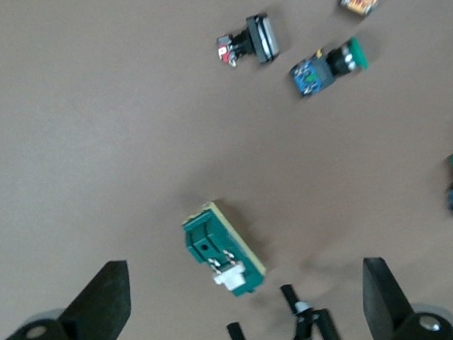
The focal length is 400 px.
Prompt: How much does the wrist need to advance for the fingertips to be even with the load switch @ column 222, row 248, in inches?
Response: approx. 11.8 in

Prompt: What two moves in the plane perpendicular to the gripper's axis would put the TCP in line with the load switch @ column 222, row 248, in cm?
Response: 4.7 cm to the left; 12.8 cm down

